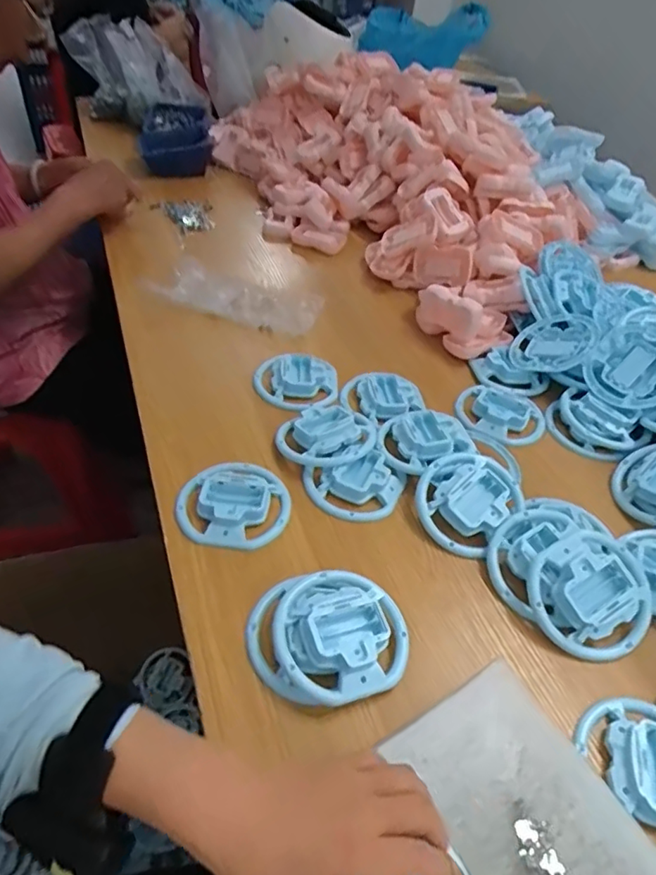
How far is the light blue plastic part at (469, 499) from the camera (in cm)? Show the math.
Opposite edges: (495, 460), (433, 541)
Actual size ~ 9.9 cm
Size in pixels = sqrt((495 - 433)**2 + (541 - 460)**2) = 102 px
Focal length ~ 560 px
Depth = focal length * actual size / size in pixels = 560 * 9.9 / 102 = 54.4 cm
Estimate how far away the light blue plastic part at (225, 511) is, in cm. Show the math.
Opposite edges: (174, 506), (291, 506)
Actual size ~ 11.0 cm
Size in pixels = 291 - 174 = 117 px
Depth = focal length * actual size / size in pixels = 560 * 11.0 / 117 = 52.6 cm
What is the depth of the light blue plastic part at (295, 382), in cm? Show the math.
Opposite edges: (252, 382), (337, 382)
Actual size ~ 10.3 cm
Size in pixels = 337 - 252 = 85 px
Depth = focal length * actual size / size in pixels = 560 * 10.3 / 85 = 67.9 cm
